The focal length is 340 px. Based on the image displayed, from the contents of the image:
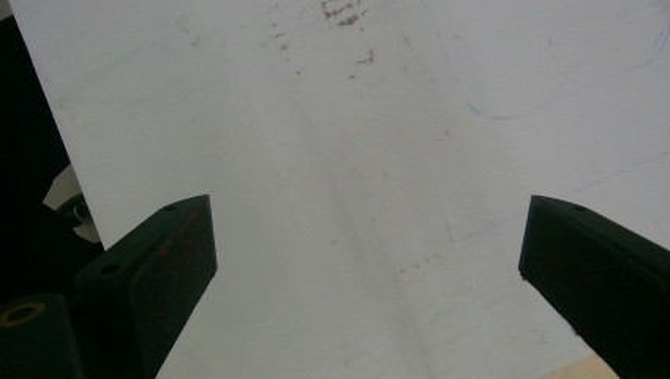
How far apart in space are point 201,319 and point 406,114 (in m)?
0.22

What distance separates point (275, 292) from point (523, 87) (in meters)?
0.25

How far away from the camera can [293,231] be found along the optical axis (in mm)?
264

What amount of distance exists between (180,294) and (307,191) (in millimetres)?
190

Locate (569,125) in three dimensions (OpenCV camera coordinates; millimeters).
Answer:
(187, -50, 271)

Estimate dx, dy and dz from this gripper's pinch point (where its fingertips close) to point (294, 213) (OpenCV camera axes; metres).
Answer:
(-0.039, 0.013, 0.152)

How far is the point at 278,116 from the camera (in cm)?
26.6

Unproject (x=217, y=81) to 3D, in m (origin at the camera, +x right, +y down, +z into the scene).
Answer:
(-0.091, -0.083, 0.265)

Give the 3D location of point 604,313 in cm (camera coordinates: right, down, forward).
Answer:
(5.5, 2.5, 6.9)

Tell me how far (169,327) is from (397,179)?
21.4 centimetres

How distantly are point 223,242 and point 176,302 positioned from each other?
19.6cm

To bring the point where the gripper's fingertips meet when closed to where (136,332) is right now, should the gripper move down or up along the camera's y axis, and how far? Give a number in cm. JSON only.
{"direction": "down", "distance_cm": 1.9}

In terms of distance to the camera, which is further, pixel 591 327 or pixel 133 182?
pixel 133 182

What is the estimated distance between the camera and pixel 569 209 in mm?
80

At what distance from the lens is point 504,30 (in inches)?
10.64

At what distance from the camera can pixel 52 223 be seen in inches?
18.87

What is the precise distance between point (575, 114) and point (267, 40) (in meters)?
0.25

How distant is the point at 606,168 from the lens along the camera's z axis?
27.1cm

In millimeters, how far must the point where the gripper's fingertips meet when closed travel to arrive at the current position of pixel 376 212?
156

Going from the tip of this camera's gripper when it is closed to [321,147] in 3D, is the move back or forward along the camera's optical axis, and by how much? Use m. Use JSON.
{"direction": "forward", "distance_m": 0.153}

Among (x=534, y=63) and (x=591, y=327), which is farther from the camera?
(x=534, y=63)

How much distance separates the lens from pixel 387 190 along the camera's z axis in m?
0.27

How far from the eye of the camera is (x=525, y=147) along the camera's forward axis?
0.27 m

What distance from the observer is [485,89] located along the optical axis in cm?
26.9
